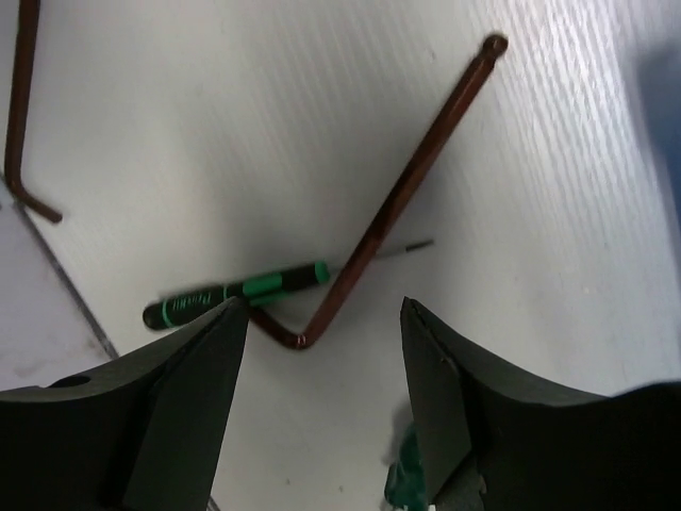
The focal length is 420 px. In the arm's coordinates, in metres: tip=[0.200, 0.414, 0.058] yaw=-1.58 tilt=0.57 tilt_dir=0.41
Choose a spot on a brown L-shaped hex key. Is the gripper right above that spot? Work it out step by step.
Brown L-shaped hex key: pixel (394, 202)
Where the gripper would land: (350, 266)
Offset right in the picture ~ 0.019 m
Offset up in the picture ~ 0.031 m
Picture right, in the arm's axes = (cos(yaw), sin(yaw)) = (cos(-1.58), sin(-1.58)) = (-0.009, -1.000)
Picture up, in the arm's axes = (-sin(yaw), cos(yaw)) = (1.000, -0.009)
Move = offset right * picture right + offset up * picture up = 0.019 * (-0.009, -1.000) + 0.031 * (1.000, -0.009) = (0.031, -0.019) m
Goal = tip + move = (0.200, 0.414) + (0.031, -0.019) = (0.231, 0.395) m
Distance to move = sqrt(0.031**2 + (-0.019)**2) = 0.036 m
Lined up (within 0.02 m)? 0.036 >= 0.02, so no
